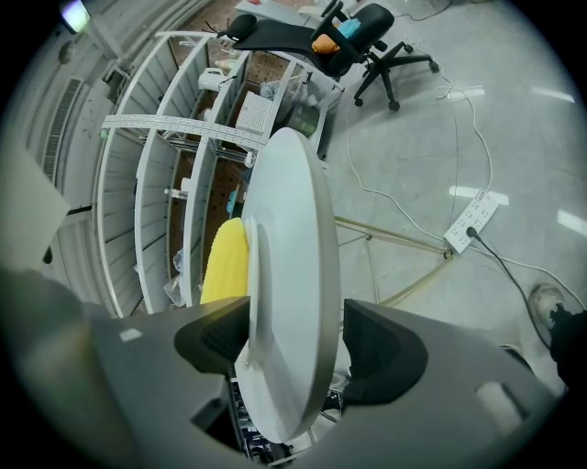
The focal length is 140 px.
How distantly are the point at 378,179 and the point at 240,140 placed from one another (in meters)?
0.914

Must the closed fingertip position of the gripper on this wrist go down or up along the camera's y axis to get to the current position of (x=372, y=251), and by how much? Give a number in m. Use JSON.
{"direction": "down", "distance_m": 0.043}

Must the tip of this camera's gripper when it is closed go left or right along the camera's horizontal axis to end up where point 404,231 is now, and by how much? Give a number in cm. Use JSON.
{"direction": "right", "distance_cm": 47.9}

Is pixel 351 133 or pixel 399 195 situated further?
pixel 351 133

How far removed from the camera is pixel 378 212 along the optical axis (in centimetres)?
64.4

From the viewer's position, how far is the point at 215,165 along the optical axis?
123.5cm

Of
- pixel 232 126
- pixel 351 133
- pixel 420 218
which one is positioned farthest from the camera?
pixel 232 126

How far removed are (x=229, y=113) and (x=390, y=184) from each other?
1.654 meters

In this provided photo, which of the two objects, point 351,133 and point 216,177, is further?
point 216,177

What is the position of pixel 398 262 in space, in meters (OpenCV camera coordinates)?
(0.454, 0.132, 0.521)

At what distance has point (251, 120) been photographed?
0.817 m

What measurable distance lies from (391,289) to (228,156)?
1700 mm

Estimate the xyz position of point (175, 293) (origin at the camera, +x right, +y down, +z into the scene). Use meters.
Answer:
(-1.092, 0.557, 0.965)

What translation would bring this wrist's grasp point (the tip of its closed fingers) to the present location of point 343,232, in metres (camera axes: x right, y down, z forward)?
(0.312, -0.056, 0.747)

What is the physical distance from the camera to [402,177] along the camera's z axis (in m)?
0.532

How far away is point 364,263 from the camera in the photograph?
68.1 centimetres

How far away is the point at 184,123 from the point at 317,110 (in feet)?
3.442

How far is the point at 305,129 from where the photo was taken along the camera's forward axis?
1.009 meters

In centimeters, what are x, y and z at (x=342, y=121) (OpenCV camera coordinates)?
(40.6, -96.4, 97.0)

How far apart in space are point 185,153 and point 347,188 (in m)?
1.605

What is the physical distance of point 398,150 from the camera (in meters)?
0.547

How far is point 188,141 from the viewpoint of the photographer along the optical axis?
102.9cm

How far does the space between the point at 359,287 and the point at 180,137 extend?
1.976 m

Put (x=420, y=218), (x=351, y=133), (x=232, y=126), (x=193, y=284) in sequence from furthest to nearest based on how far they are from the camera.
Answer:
(x=232, y=126), (x=193, y=284), (x=351, y=133), (x=420, y=218)

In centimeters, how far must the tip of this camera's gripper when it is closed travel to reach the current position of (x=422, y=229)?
61.5

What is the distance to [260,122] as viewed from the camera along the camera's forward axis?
84.6 centimetres

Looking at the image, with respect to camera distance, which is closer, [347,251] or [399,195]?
[399,195]
